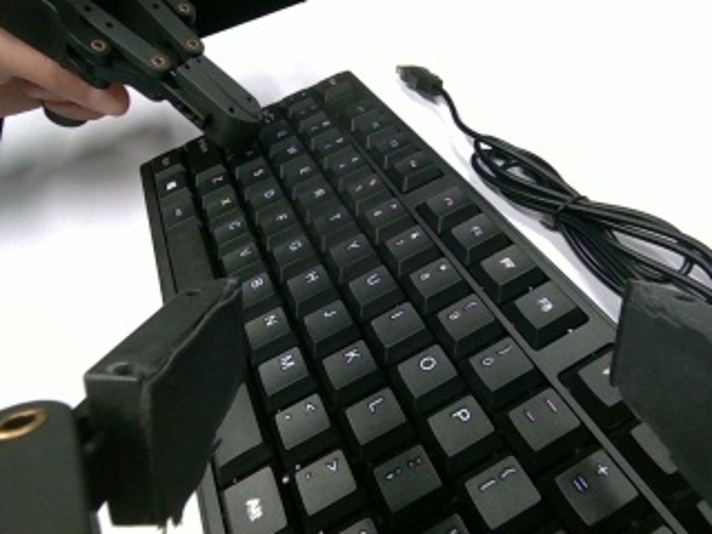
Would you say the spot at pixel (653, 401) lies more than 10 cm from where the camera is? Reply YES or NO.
NO
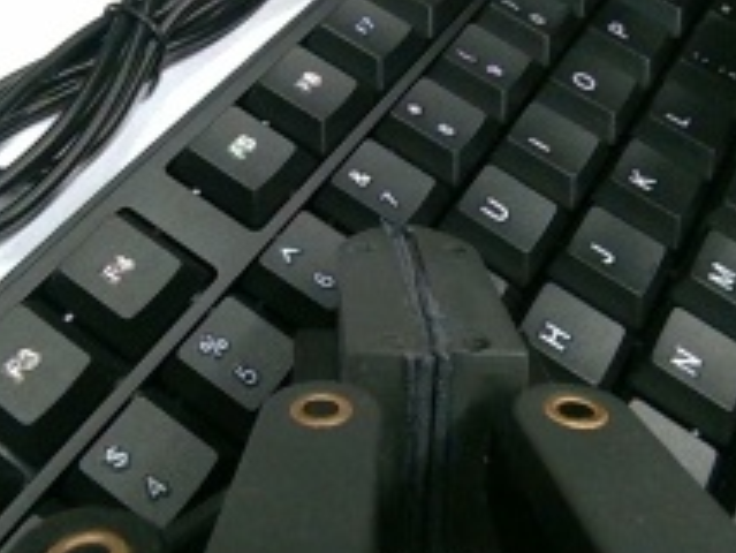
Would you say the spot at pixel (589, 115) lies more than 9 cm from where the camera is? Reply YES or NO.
YES
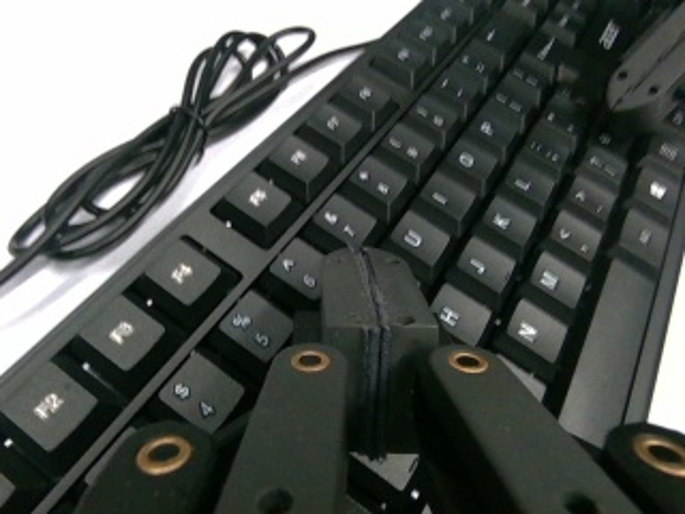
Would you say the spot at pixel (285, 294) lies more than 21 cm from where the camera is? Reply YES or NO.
NO
